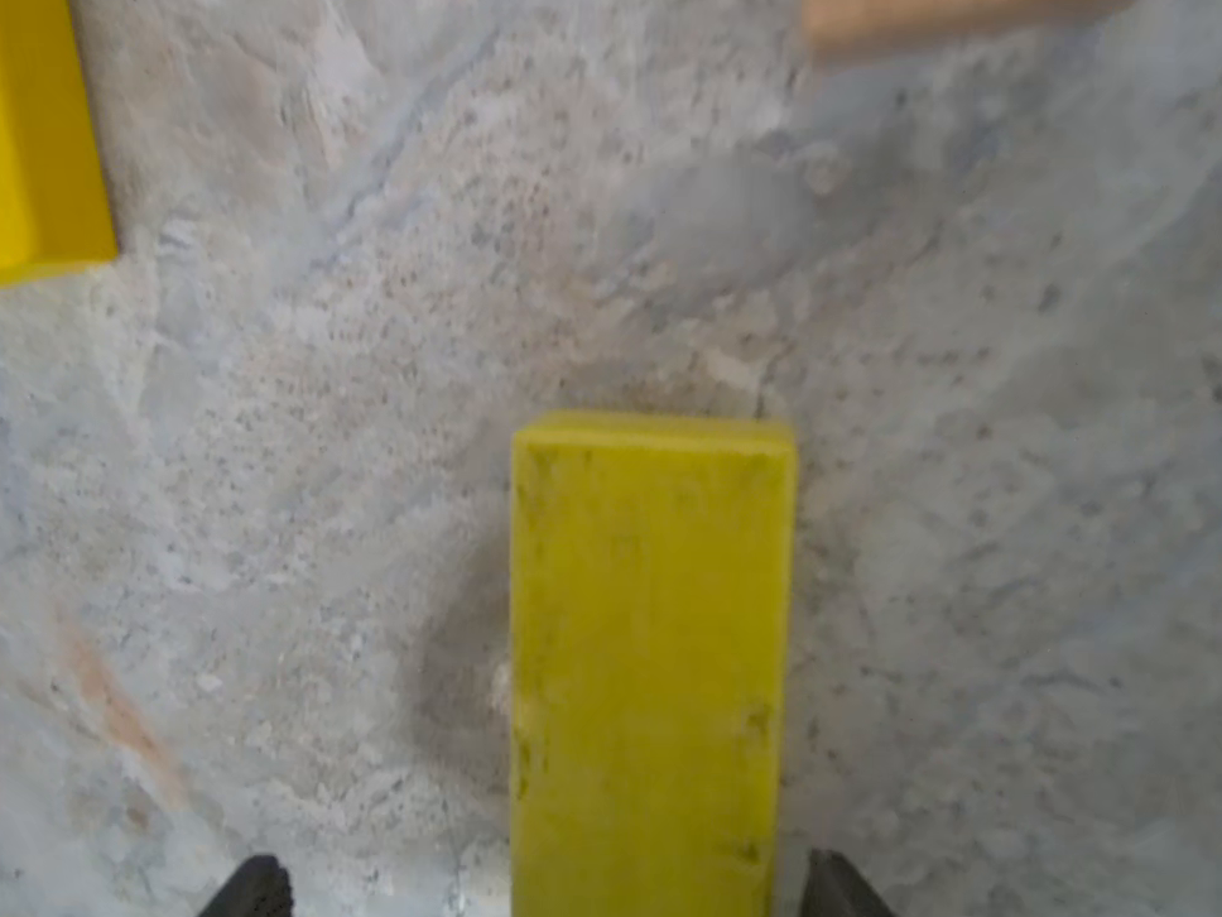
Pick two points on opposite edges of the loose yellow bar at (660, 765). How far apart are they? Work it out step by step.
True size: about 2.8 cm
Opposite edges: (511, 764), (780, 767)
Size in pixels = sqrt((780 - 511)^2 + (767 - 764)^2) = 269 px
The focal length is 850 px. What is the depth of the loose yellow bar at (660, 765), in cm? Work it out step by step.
Depth = focal length * true size / size in pixels = 850 * 2.8 / 269 = 8.8 cm
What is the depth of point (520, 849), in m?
0.094
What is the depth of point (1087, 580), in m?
0.091
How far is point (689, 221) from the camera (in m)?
0.097
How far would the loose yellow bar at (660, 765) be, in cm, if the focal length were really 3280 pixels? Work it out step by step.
Depth = focal length * true size / size in pixels = 3280 * 2.8 / 269 = 34.1 cm
